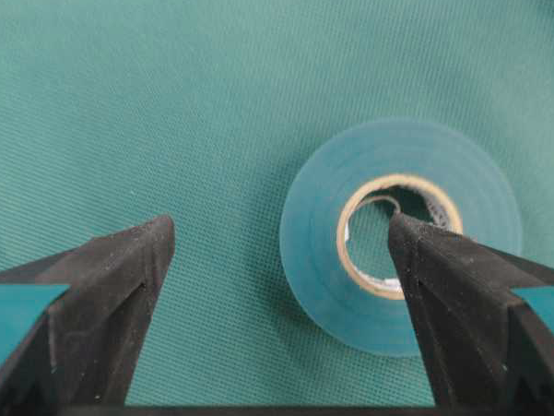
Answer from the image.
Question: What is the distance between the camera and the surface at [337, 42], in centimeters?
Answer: approximately 19.3 cm

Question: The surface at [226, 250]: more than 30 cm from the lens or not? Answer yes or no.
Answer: no

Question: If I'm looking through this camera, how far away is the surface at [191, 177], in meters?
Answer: approximately 0.194 m

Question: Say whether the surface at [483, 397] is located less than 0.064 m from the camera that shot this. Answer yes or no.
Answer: no

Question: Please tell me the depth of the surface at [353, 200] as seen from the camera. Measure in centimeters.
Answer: approximately 17.5 cm

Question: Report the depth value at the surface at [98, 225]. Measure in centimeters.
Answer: approximately 19.5 cm

